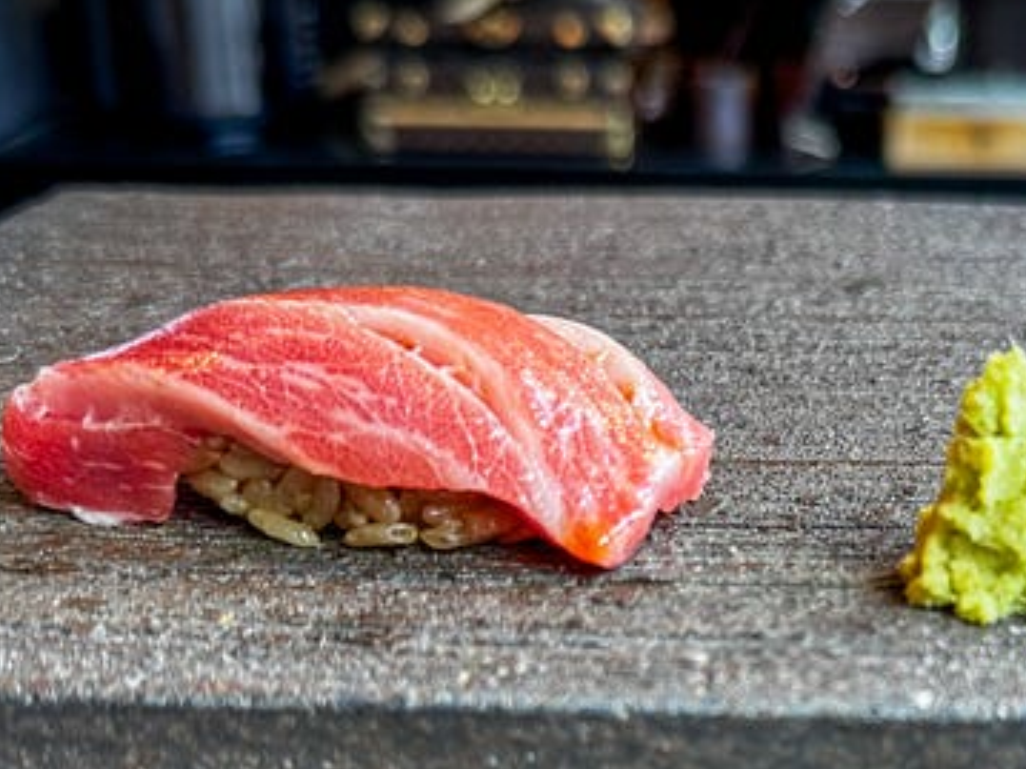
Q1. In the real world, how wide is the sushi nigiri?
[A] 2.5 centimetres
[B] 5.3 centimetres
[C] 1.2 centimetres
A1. A

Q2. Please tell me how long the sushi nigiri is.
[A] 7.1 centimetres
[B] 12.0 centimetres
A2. A

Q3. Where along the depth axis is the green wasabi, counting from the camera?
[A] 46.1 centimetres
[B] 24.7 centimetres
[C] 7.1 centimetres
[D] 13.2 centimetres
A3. B

